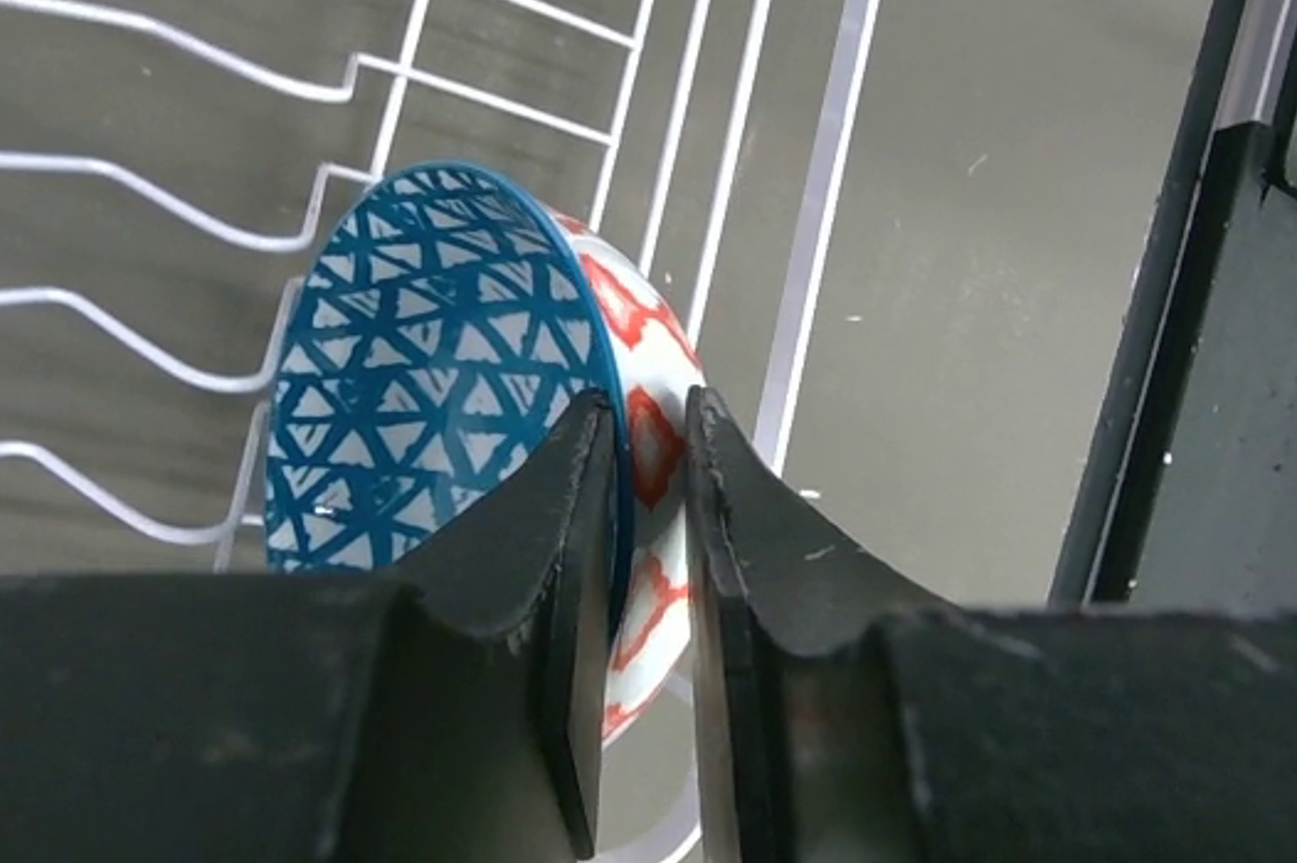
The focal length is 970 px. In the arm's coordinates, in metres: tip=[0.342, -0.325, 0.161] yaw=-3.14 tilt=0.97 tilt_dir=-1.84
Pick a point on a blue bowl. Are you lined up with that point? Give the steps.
Blue bowl: pixel (445, 336)
Going straight down, the gripper lands at: (647, 414)
Gap right in the image: about -0.020 m
Gap up in the image: about 0.012 m
Image right, in the arm's axes = (cos(yaw), sin(yaw)) = (cos(-3.14), sin(-3.14)) = (-1.000, -0.002)
Image up, in the arm's axes = (-sin(yaw), cos(yaw)) = (0.002, -1.000)
Move = gap right * image right + gap up * image up = -0.020 * (-1.000, -0.002) + 0.012 * (0.002, -1.000) = (0.020, -0.012) m
New position = tip + move = (0.342, -0.325) + (0.020, -0.012) = (0.362, -0.337) m
Length of the move = sqrt(0.020^2 + (-0.012)^2) = 0.023 m
Lined up (within 0.02 m)? 0.023 >= 0.02, so no
